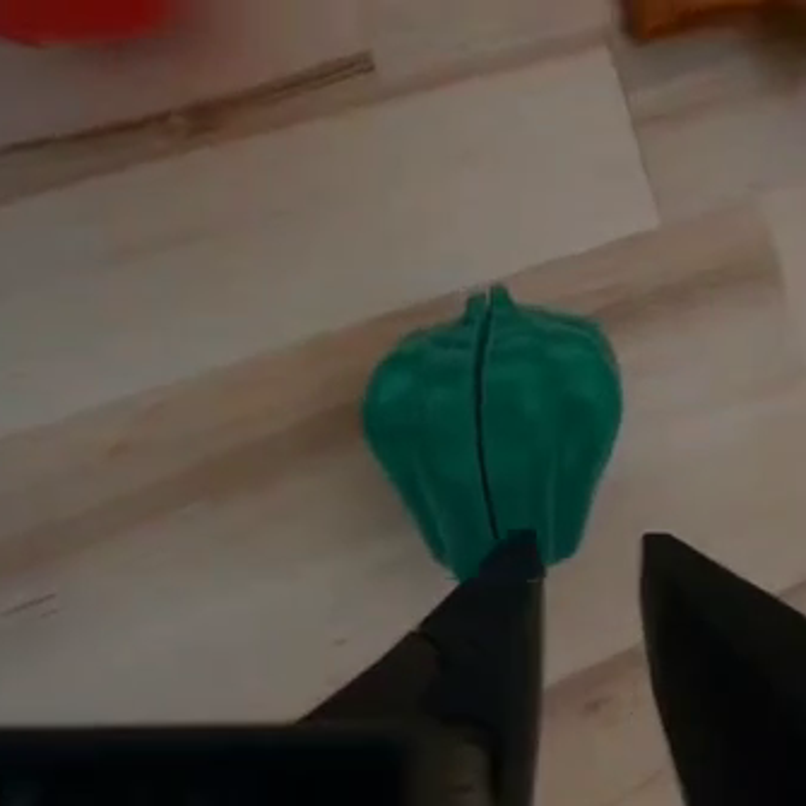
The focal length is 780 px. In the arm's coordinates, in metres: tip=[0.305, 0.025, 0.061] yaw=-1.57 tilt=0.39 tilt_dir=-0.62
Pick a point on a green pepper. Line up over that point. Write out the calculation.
Green pepper: pixel (489, 451)
Going straight down, the gripper lands at: (495, 513)
Offset right in the picture ≈ -0.009 m
Offset up in the picture ≈ 0.016 m
Picture right, in the arm's axes = (cos(yaw), sin(yaw)) = (cos(-1.57), sin(-1.57)) = (0.001, -1.000)
Picture up, in the arm's axes = (-sin(yaw), cos(yaw)) = (1.000, 0.001)
Move = offset right × picture right + offset up × picture up = -0.009 × (0.001, -1.000) + 0.016 × (1.000, 0.001) = (0.016, 0.009) m
Target = tip + move = (0.305, 0.025) + (0.016, 0.009) = (0.321, 0.034) m
Length of the move = √(0.016² + 0.009²) = 0.018 m
Lined up before the move (within 0.02 m)? 0.018 < 0.02, so yes
